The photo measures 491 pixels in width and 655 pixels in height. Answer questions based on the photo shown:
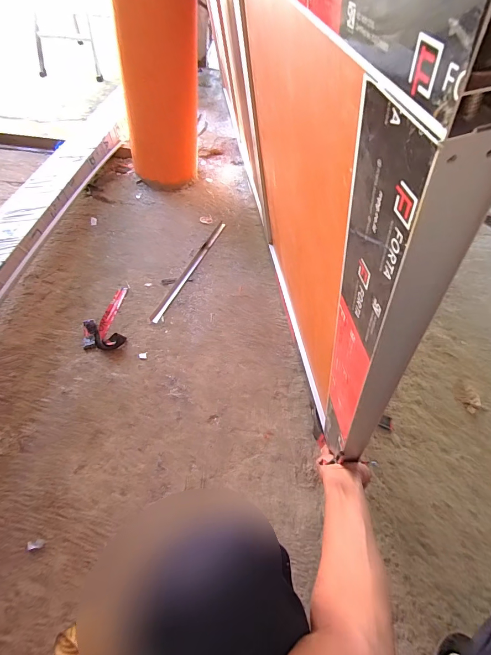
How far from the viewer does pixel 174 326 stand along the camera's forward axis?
912mm

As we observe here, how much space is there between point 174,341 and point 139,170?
2.641 feet

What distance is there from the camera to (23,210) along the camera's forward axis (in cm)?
90.3

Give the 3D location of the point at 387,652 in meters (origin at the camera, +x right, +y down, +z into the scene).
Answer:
(0.134, 0.312, 0.345)

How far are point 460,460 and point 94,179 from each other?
1.52 m

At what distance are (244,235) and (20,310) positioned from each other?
754 millimetres

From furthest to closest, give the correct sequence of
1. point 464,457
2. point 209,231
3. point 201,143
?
point 201,143, point 209,231, point 464,457

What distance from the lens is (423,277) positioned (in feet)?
0.64

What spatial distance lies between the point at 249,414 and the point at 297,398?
0.13 metres

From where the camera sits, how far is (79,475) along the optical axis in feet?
2.17

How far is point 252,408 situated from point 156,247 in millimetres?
647

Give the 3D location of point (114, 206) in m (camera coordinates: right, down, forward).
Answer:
(-0.510, -0.469, 1.210)

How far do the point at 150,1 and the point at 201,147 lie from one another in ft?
2.12

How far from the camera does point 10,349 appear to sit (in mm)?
827

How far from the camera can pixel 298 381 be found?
861 mm

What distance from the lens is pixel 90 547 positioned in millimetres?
589

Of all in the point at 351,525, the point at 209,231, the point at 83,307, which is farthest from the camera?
the point at 209,231

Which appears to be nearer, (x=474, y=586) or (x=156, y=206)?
(x=474, y=586)

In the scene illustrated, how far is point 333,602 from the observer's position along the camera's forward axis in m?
0.39

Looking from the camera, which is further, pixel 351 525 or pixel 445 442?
pixel 445 442

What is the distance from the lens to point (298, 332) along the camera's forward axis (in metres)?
0.84

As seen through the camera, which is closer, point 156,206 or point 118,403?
point 118,403

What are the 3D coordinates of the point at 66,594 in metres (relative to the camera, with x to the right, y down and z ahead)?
(-0.303, 0.444, 0.552)
